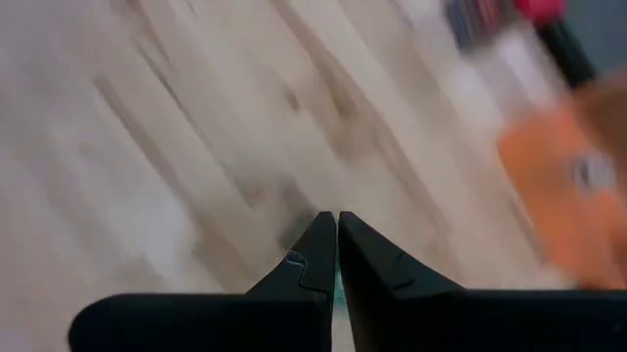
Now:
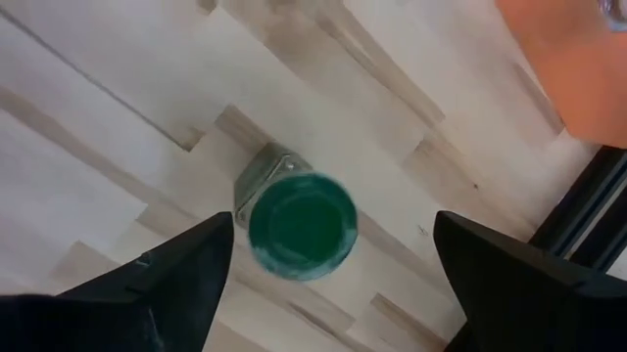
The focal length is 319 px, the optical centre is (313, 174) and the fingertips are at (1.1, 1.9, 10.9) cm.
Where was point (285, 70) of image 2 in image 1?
[338, 165]
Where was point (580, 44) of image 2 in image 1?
[564, 201]
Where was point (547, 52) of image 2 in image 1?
[540, 201]
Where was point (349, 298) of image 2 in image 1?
out of view
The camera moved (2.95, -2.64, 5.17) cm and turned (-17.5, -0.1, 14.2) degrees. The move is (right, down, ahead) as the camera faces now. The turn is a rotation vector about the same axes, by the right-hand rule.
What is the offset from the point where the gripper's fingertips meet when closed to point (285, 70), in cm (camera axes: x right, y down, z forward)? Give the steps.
Same point in image 1: (338, 165)
Lens distortion: small
Without the rotation = (338, 165) rotated by (17.5, 0.1, -14.2) degrees = (324, 58)
Parallax in x = 324 - 285 = 39 px
Pixels from centre = 324 - 313 = 11 px
Depth = (focal length × move right - pixels from centre × move ahead) / parallax = (319 × 2.95 - 11 × 5.17) / 39 = (941.05 - 56.87) / 39 = 884.18 / 39 = 22.7 cm
Right of the camera = (x - centre x) × depth / focal length = (285 - 313) × 22.7 / 319 = -2.0 cm
Down from the camera = (y - centre y) × depth / focal length = (70 - 174) × 22.7 / 319 = -7.4 cm
From the fingertips = (right, down, depth) - fingertips = (-2.0, -7.4, 22.7) - (1.1, 1.9, 10.9) = (-3.1, -9.3, 11.8) cm
Would closing now pinch that exact spot? no
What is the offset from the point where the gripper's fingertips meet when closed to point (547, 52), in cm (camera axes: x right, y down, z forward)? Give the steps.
Same point in image 1: (540, 201)
Lens distortion: small, but the point shifts too little to triangulate reliably
Depth by eye ≈ 24.3 cm
Right of the camera ≈ 18.1 cm
Down from the camera ≈ -9.5 cm
From the fingertips = (right, down, depth) - fingertips = (18.1, -9.5, 24.3) - (1.1, 1.9, 10.9) = (17.0, -11.4, 13.4) cm
Would closing now pinch that exact spot? no
